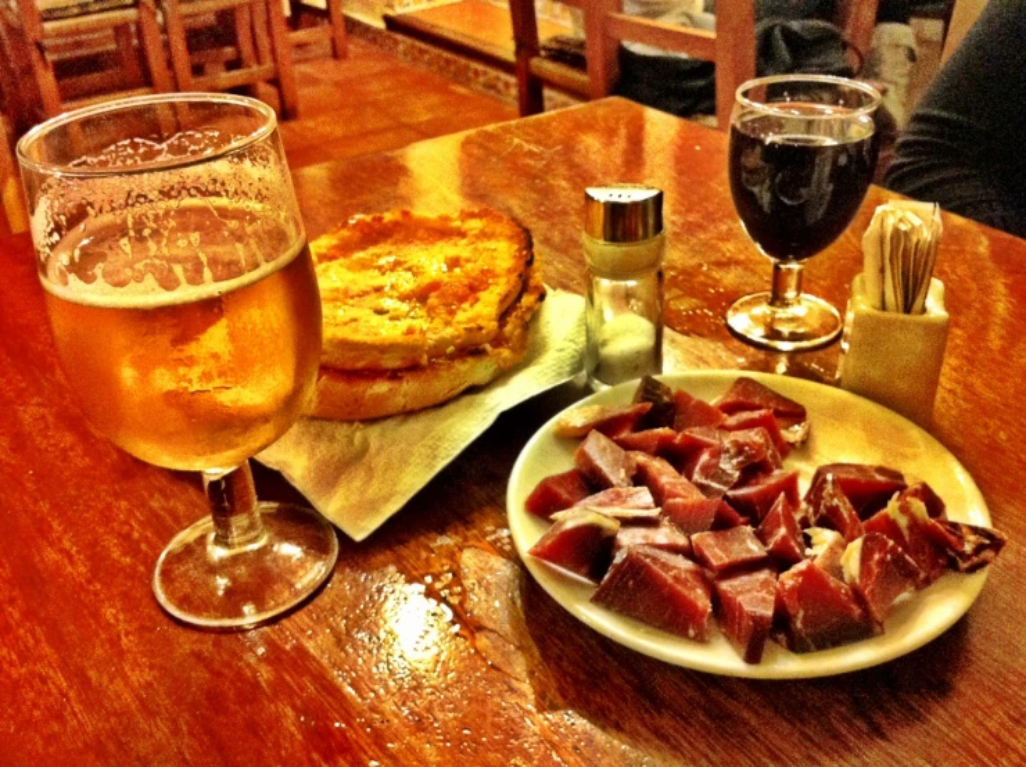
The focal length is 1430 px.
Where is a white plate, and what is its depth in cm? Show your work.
Location: (827, 445)
Edge pixels: (515, 533), (989, 520)
Apparent size = √((989 - 515)² + (533 - 520)²) = 474 px
Actual size ≈ 16.1 cm
Depth = focal length × actual size / apparent size = 1430 × 16.1 / 474 = 48.6 cm
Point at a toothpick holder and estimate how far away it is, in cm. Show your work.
Location: (894, 352)
Edge pixels: (861, 275), (919, 425)
Apparent size = √((919 - 861)² + (425 - 275)²) = 161 px
Actual size ≈ 6.0 cm
Depth = focal length × actual size / apparent size = 1430 × 6.0 / 161 = 53.3 cm
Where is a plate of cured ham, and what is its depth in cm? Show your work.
Location: (749, 524)
Edge pixels: (508, 491), (994, 554)
Apparent size = √((994 - 508)² + (554 - 491)²) = 490 px
Actual size ≈ 15.8 cm
Depth = focal length × actual size / apparent size = 1430 × 15.8 / 490 = 46.1 cm
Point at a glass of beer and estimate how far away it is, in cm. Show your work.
Location: (189, 326)
Edge pixels: (135, 97), (259, 622)
Apparent size = √((259 - 135)² + (622 - 97)²) = 539 px
Actual size ≈ 16.7 cm
Depth = focal length × actual size / apparent size = 1430 × 16.7 / 539 = 44.3 cm
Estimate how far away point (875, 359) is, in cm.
53.4
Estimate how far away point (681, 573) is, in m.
0.44
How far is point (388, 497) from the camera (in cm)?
50.5
